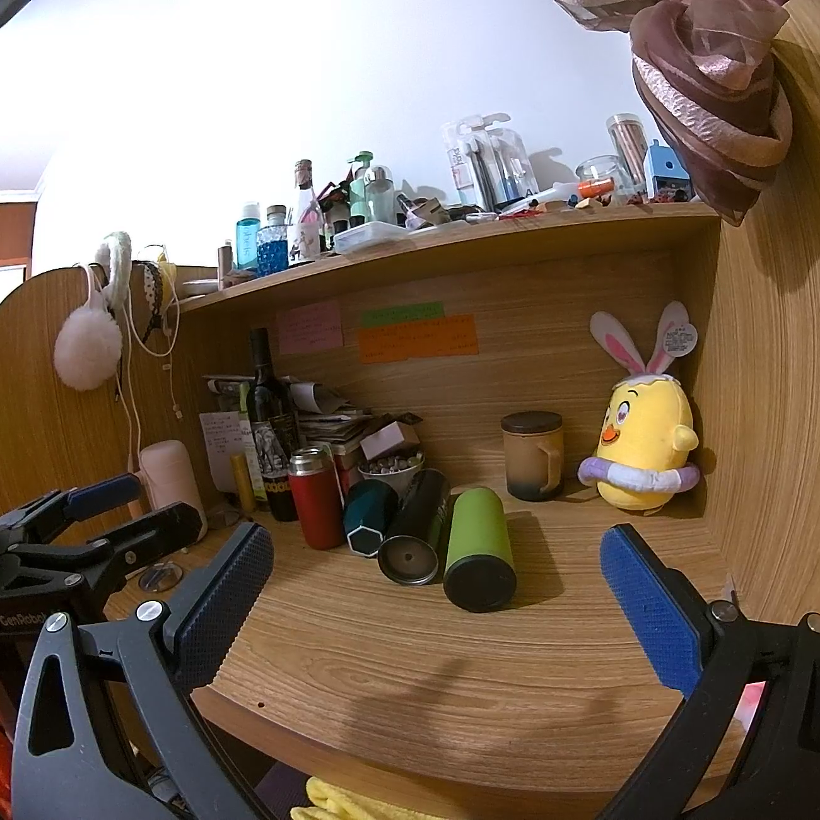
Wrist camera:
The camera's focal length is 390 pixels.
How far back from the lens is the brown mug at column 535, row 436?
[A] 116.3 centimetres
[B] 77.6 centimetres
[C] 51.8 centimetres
C

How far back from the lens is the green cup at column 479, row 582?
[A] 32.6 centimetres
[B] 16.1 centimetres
A

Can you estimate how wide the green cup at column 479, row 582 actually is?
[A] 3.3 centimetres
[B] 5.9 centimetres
B

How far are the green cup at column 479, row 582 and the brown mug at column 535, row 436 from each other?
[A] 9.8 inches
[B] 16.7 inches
A

